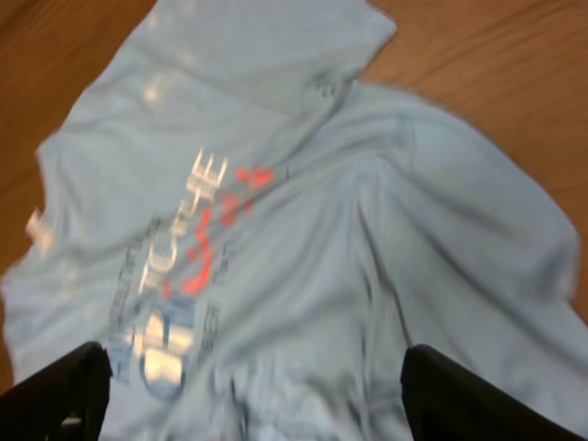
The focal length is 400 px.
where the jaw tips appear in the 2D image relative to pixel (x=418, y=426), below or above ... above
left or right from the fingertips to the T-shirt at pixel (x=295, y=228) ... right
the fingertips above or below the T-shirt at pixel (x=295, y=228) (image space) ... below
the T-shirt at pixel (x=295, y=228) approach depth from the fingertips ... 10 inches
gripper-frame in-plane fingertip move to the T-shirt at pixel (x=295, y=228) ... right 1 inch, down 3 inches
